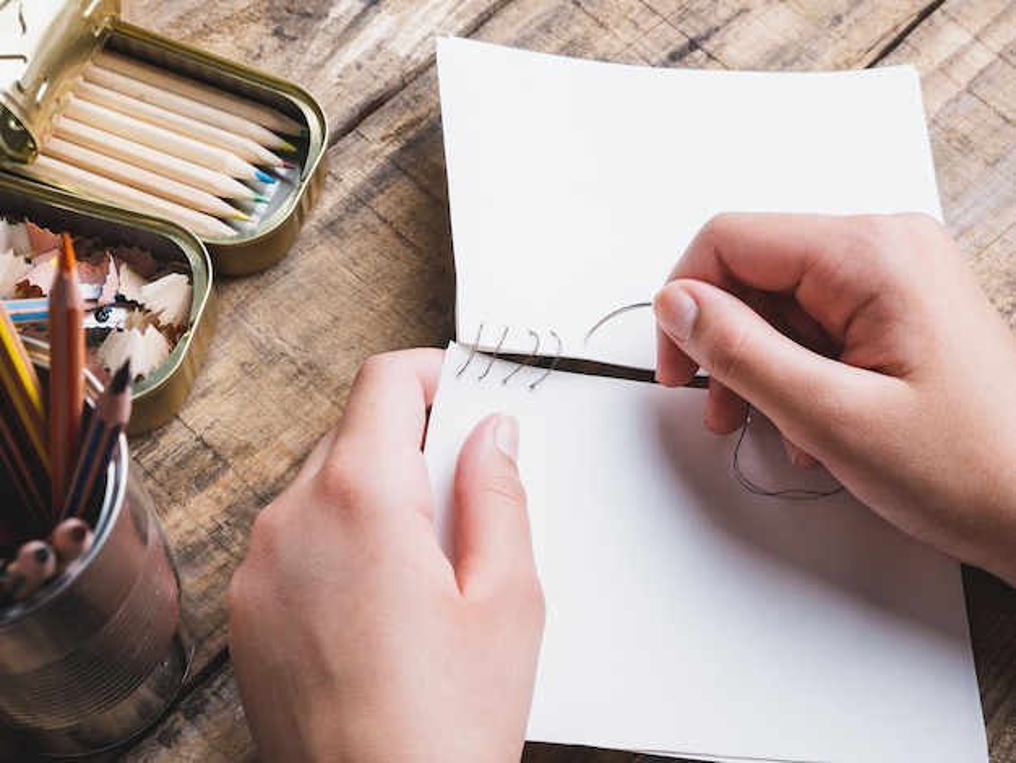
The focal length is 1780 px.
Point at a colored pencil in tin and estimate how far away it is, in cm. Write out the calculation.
Location: (99, 445)
Edges: (73, 517), (127, 364)
Span in pixels = sqrt((127 - 73)^2 + (517 - 364)^2) = 162 px
Actual span ≈ 4.1 cm
Depth = focal length * actual span / span in pixels = 1780 * 4.1 / 162 = 45.0 cm
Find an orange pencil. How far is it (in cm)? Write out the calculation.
Location: (65, 374)
Edges: (55, 517), (68, 234)
Span in pixels = sqrt((68 - 55)^2 + (517 - 234)^2) = 283 px
Actual span ≈ 7.1 cm
Depth = focal length * actual span / span in pixels = 1780 * 7.1 / 283 = 44.7 cm
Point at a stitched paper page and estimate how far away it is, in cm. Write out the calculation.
Location: (643, 176)
Edges: (453, 219), (921, 117)
Span in pixels = sqrt((921 - 453)^2 + (219 - 117)^2) = 479 px
Actual span ≈ 17.7 cm
Depth = focal length * actual span / span in pixels = 1780 * 17.7 / 479 = 65.8 cm
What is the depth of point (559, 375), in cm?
61.4
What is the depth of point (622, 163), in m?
0.658
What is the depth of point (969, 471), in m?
0.560
